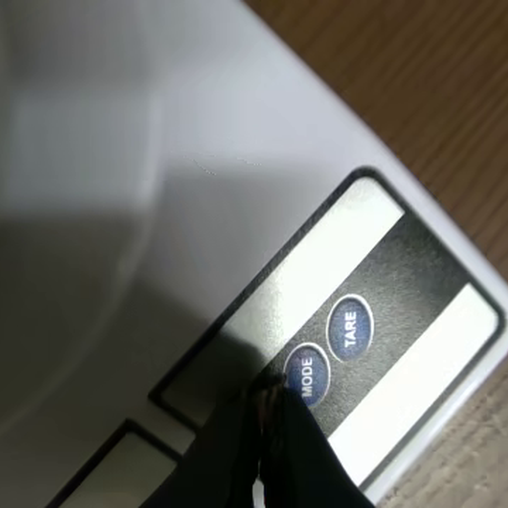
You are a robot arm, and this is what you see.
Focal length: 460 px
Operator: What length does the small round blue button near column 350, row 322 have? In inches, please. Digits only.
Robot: 0.6
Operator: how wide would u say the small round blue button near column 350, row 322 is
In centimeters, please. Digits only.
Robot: 1.1
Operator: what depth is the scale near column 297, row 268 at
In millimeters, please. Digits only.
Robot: 98
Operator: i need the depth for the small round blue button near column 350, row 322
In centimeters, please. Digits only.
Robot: 10.3
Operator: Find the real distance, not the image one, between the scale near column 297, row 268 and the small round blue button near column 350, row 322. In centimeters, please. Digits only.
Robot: 1.8
